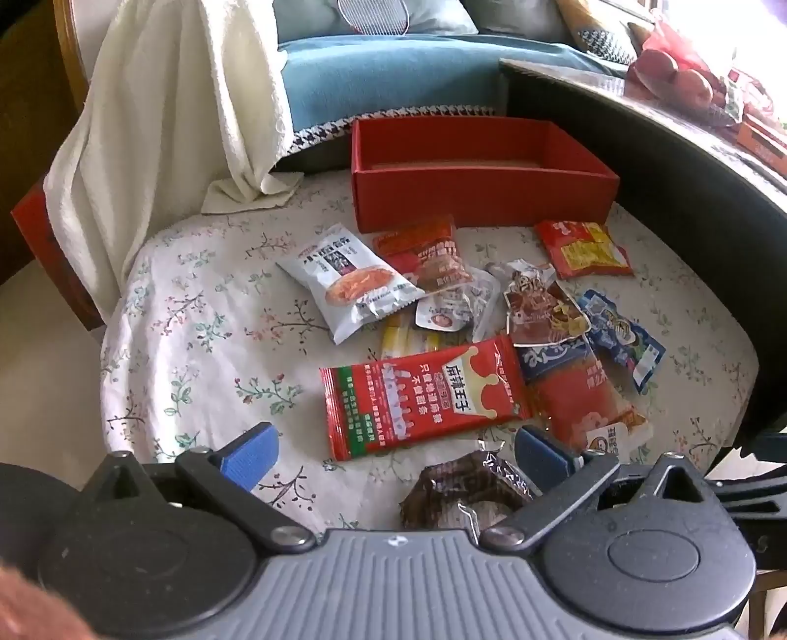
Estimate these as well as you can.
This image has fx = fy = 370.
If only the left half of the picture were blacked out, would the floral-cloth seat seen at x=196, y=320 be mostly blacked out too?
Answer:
yes
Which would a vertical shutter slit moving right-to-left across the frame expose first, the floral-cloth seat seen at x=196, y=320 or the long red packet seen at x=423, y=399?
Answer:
the long red packet
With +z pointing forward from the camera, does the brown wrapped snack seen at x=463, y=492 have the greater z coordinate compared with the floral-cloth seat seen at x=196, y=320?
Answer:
no
